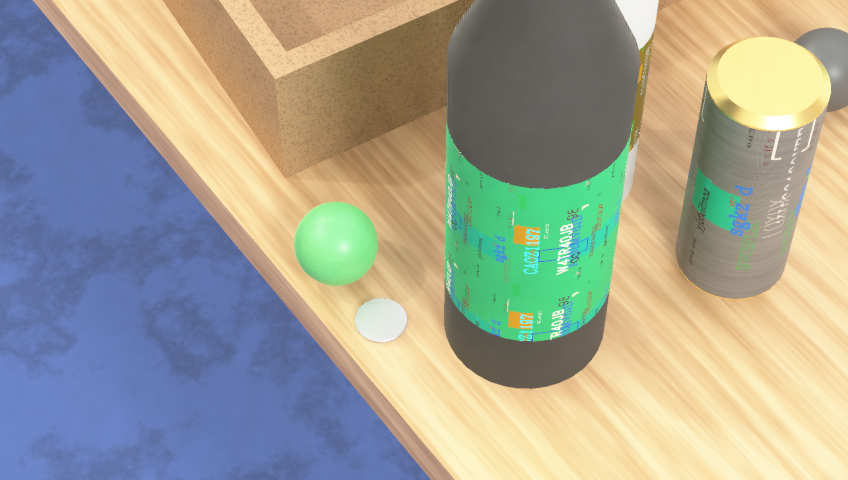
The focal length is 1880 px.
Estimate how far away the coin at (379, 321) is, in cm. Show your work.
Actual size ≈ 2.5 cm
Opposite edges: (355, 321), (407, 321)
Apparent size = 407 − 355 = 52 px
Distance from the camera = focal length × actual size / apparent size = 1880 × 2.5 / 52 = 90.4 cm
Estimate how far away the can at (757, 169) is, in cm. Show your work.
Actual size ≈ 5.1 cm
Opposite edges: (692, 153), (806, 182)
Apparent size = √((806 − 692)² + (182 − 153)²) = 118 px
Distance from the camera = focal length × actual size / apparent size = 1880 × 5.1 / 118 = 81.3 cm
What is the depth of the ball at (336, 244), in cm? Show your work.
Actual size ≈ 3.9 cm
Opposite edges: (336, 202), (336, 285)
Apparent size = 285 − 202 = 83 px
Distance from the camera = focal length × actual size / apparent size = 1880 × 3.9 / 83 = 88.3 cm
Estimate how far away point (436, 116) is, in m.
0.96
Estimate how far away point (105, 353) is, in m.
1.84
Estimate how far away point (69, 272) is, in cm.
189.9
